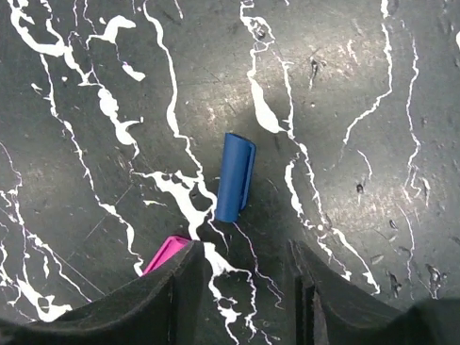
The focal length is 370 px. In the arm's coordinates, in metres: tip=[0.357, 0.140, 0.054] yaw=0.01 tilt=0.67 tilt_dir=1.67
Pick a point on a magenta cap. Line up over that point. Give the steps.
Magenta cap: pixel (173, 241)
Going straight down, the gripper lands at: (250, 221)
Gap right in the image ≈ -0.038 m
Gap up in the image ≈ -0.009 m
Image right, in the arm's axes = (cos(yaw), sin(yaw)) = (cos(0.01), sin(0.01)) = (1.000, 0.010)
Image up, in the arm's axes = (-sin(yaw), cos(yaw)) = (-0.010, 1.000)
Move = gap right × image right + gap up × image up = -0.038 × (1.000, 0.010) + (-0.009) × (-0.010, 1.000) = (-0.038, -0.009) m
Goal = tip + move = (0.357, 0.140) + (-0.038, -0.009) = (0.319, 0.131) m
Length of the move = √((-0.038)² + (-0.009)²) = 0.039 m
Lined up before moving (within 0.02 m)? 0.039 ≥ 0.02, so no
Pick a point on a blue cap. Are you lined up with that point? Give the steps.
Blue cap: pixel (238, 150)
Going straight down, the gripper lands at: (250, 221)
Gap right in the image ≈ -0.005 m
Gap up in the image ≈ 0.037 m
Image right, in the arm's axes = (cos(yaw), sin(yaw)) = (cos(0.01), sin(0.01)) = (1.000, 0.010)
Image up, in the arm's axes = (-sin(yaw), cos(yaw)) = (-0.010, 1.000)
Move = gap right × image right + gap up × image up = -0.005 × (1.000, 0.010) + 0.037 × (-0.010, 1.000) = (-0.005, 0.037) m
Goal = tip + move = (0.357, 0.140) + (-0.005, 0.037) = (0.352, 0.177) m
Length of the move = √((-0.005)² + 0.037²) = 0.037 m
Lined up (within 0.02 m)? 0.037 ≥ 0.02, so no
